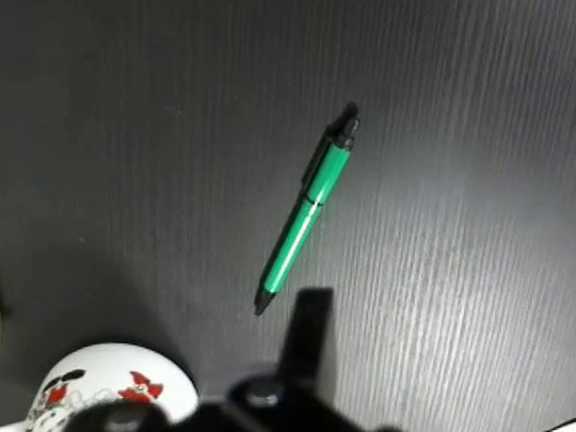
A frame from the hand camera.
Give a pixel on the mug, and its distance along the optical axis in centimeters.
(109, 376), 47.6 cm
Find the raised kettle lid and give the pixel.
I can't tell, because I don't see any raised kettle lid.
